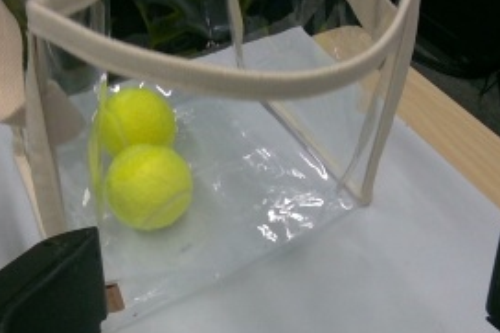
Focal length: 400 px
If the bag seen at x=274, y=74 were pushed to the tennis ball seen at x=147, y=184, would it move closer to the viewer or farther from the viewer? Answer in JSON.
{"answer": "farther"}
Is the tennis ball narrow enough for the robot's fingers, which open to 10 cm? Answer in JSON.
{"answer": true}
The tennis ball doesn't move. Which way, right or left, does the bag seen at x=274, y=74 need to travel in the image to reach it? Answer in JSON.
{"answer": "left"}
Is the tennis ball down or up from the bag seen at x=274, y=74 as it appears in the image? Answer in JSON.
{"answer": "down"}
